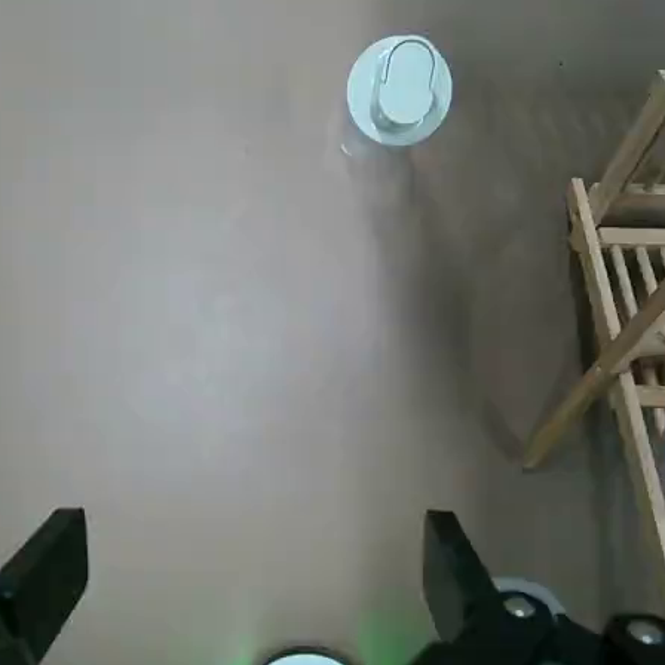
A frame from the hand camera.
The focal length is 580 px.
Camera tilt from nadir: 14°
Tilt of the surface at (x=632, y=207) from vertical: 48°
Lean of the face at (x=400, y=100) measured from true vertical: 85°
